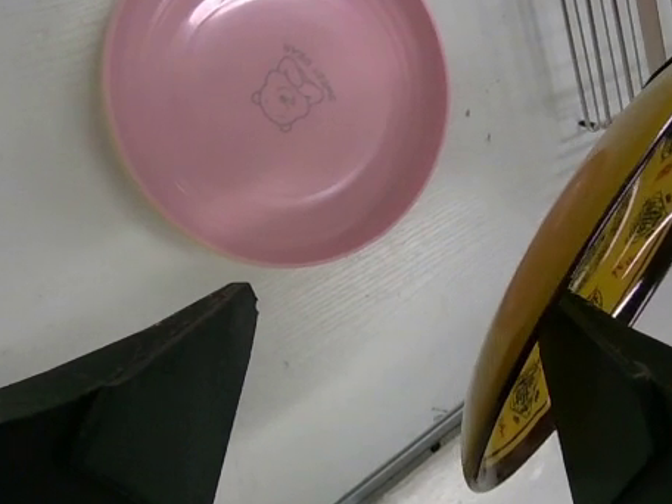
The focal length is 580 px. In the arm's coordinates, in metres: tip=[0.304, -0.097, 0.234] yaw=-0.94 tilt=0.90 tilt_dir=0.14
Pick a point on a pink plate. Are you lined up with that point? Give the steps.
Pink plate: at (274, 81)
Spot straight below the gripper: (219, 225)
Error right in the picture ~ 0.037 m
Error up in the picture ~ 0.082 m
Picture right, in the arm's axes = (cos(yaw), sin(yaw)) = (cos(-0.94), sin(-0.94)) = (0.590, -0.808)
Picture up, in the arm's axes = (-sin(yaw), cos(yaw)) = (0.808, 0.590)
Move = error right * picture right + error up * picture up = 0.037 * (0.590, -0.808) + 0.082 * (0.808, 0.590) = (0.088, 0.018) m
Target = tip + move = (0.304, -0.097) + (0.088, 0.018) = (0.392, -0.079) m
Distance to move = sqrt(0.088**2 + 0.018**2) = 0.090 m
Lined up (within 0.02 m)? 0.090 >= 0.02, so no
